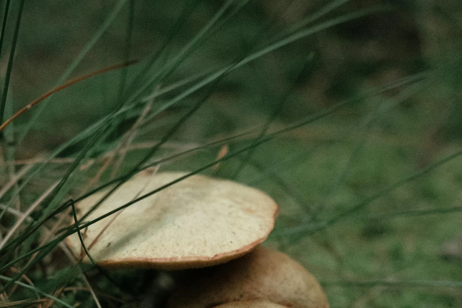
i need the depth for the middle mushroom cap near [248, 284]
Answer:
about 28 cm
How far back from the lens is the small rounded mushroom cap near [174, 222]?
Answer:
about 26 cm
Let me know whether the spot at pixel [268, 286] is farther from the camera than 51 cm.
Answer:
no
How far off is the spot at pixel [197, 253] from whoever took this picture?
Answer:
about 25 cm
